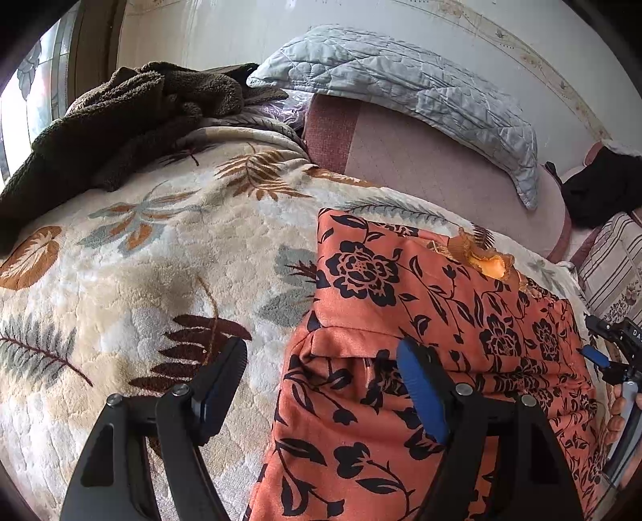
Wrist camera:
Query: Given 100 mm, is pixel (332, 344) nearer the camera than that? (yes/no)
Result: no
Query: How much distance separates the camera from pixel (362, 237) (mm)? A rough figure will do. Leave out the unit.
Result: 247
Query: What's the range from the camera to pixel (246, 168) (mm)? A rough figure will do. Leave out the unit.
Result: 316
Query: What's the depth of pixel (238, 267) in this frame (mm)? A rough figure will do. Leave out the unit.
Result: 215
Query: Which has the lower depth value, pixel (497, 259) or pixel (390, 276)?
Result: pixel (390, 276)
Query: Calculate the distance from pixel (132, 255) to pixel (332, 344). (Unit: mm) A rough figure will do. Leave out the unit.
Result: 183
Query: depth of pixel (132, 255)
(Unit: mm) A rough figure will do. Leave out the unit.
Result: 168
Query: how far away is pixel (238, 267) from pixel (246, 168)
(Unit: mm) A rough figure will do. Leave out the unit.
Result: 180
